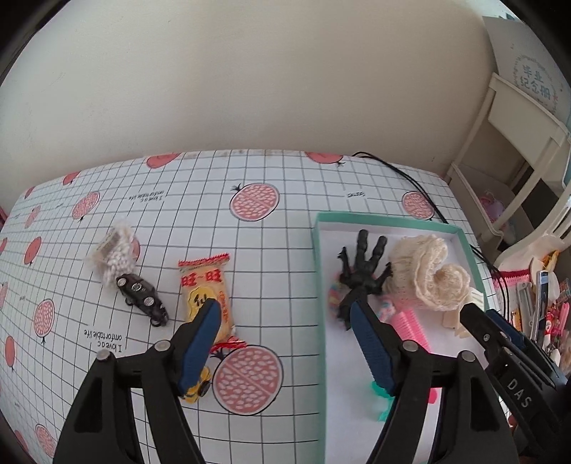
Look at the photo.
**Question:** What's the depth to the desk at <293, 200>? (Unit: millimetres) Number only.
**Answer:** 289

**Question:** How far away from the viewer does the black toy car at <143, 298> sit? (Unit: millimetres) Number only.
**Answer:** 171

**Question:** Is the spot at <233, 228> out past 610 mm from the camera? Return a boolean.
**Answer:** false

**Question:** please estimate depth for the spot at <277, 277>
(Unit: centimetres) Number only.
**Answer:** 22.8

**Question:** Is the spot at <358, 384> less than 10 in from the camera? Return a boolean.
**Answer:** true

